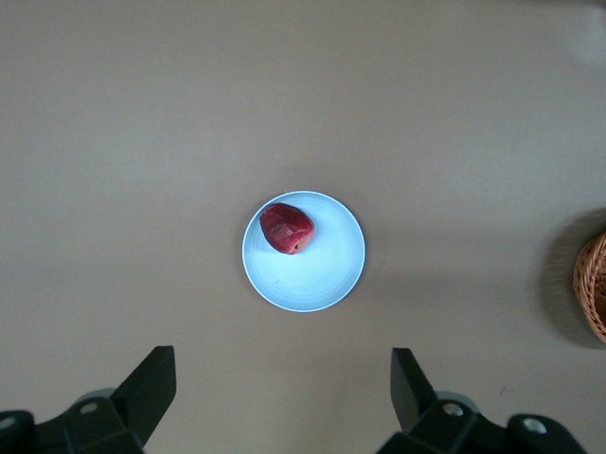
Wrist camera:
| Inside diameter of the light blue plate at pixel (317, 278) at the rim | 187 mm |
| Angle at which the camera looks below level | 84° |
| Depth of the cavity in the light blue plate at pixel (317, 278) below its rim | 20 mm |
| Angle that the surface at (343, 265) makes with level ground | 21° |
